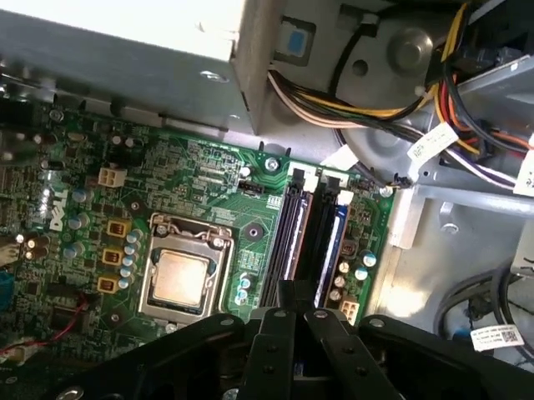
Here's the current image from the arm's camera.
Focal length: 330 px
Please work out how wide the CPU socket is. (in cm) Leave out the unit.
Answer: 5.0
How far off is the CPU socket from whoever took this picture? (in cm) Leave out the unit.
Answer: 20.3
